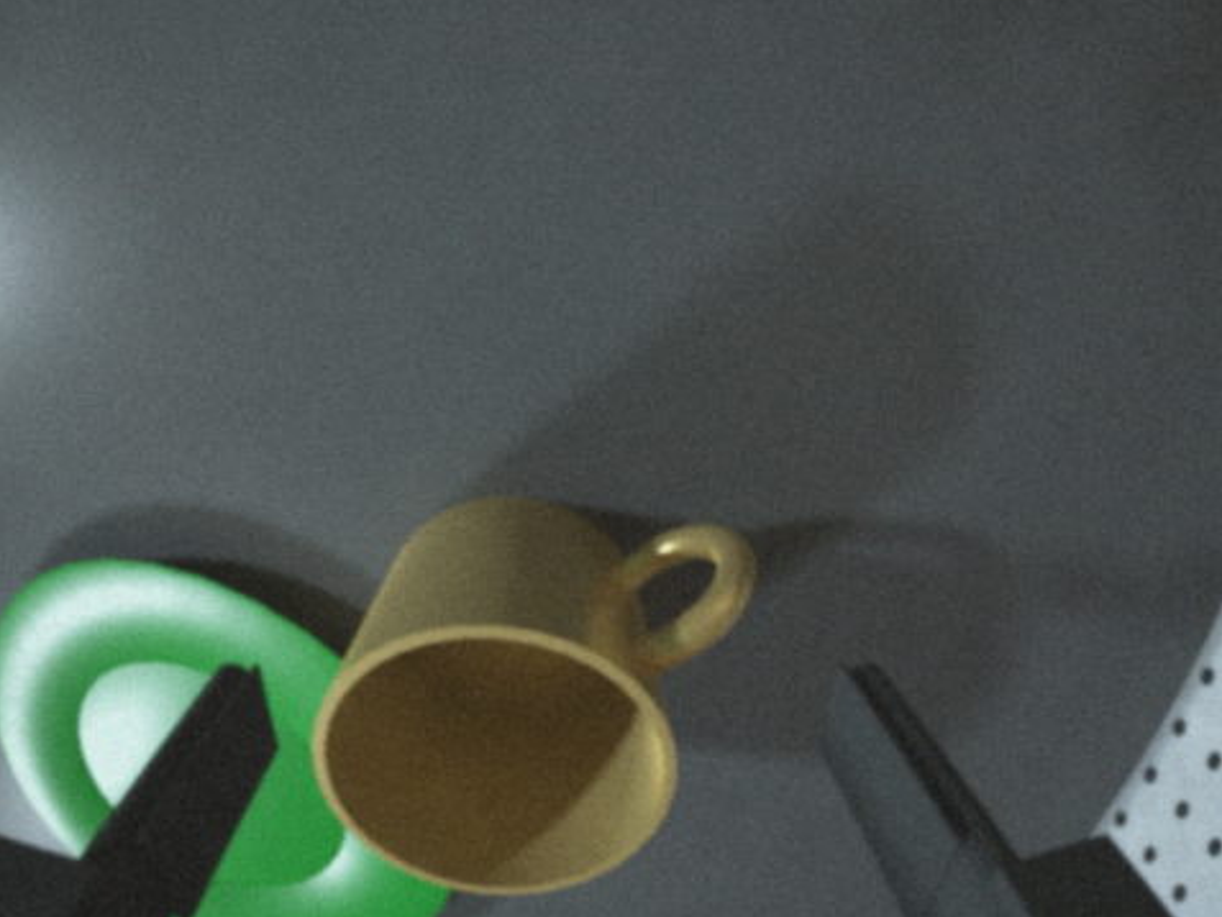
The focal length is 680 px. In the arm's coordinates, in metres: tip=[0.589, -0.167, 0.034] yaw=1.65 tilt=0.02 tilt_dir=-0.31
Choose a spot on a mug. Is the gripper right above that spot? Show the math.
Mug: at (516, 718)
Spot straight below the gripper: (552, 481)
Offset right in the image ≈ -0.013 m
Offset up in the image ≈ -0.091 m
Image right, in the arm's axes = (cos(yaw), sin(yaw)) = (cos(1.65), sin(1.65)) = (-0.079, 0.997)
Image up, in the arm's axes = (-sin(yaw), cos(yaw)) = (-0.997, -0.079)
Move = offset right × image right + offset up × image up = -0.013 × (-0.079, 0.997) + (-0.091) × (-0.997, -0.079) = (0.092, -0.006) m
New position = tip + move = (0.589, -0.167) + (0.092, -0.006) = (0.681, -0.173) m
Distance to move = √(0.092² + (-0.006)²) = 0.092 m
Lined up (within 0.02 m)? 0.092 ≥ 0.02, so no
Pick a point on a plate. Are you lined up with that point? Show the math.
Plate: at (119, 695)
Spot straight below the gripper: (552, 481)
Offset right in the image ≈ -0.188 m
Offset up in the image ≈ -0.094 m
Image right, in the arm's axes = (cos(yaw), sin(yaw)) = (cos(1.65), sin(1.65)) = (-0.079, 0.997)
Image up, in the arm's axes = (-sin(yaw), cos(yaw)) = (-0.997, -0.079)
Move = offset right × image right + offset up × image up = -0.188 × (-0.079, 0.997) + (-0.094) × (-0.997, -0.079) = (0.109, -0.180) m
New position = tip + move = (0.589, -0.167) + (0.109, -0.180) = (0.698, -0.347) m
Distance to move = √(0.109² + (-0.180)²) = 0.210 m
Lined up (within 0.02 m)? 0.210 ≥ 0.02, so no
